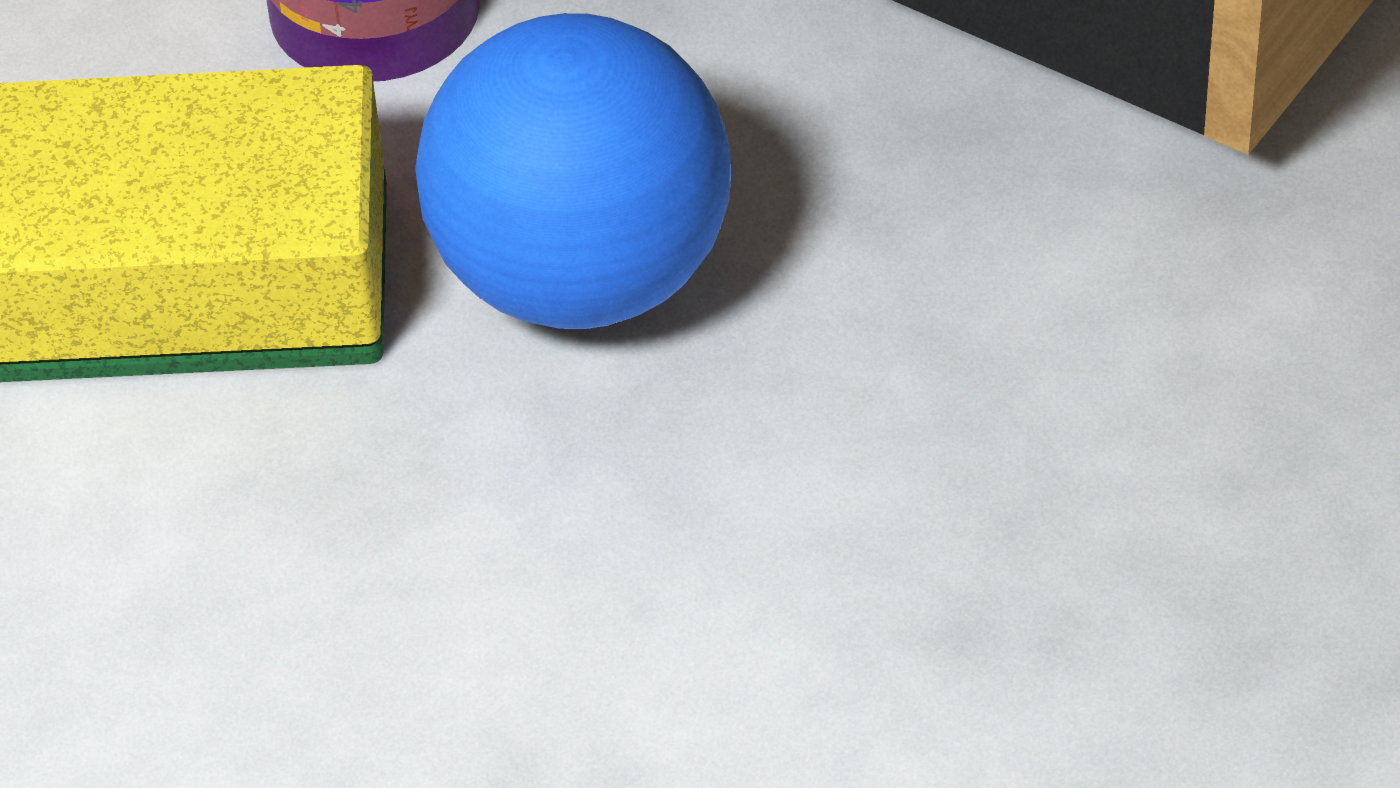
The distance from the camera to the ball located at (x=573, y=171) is 36.7 inches.
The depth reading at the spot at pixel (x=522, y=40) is 37.4 inches.
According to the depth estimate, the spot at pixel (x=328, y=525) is 37.4 inches from the camera.
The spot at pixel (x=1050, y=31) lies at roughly 39.9 inches from the camera.
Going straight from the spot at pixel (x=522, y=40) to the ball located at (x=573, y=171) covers 1.5 inches.
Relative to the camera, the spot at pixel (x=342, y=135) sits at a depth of 38.4 inches.
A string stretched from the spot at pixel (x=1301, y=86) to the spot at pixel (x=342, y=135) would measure 9.1 inches.
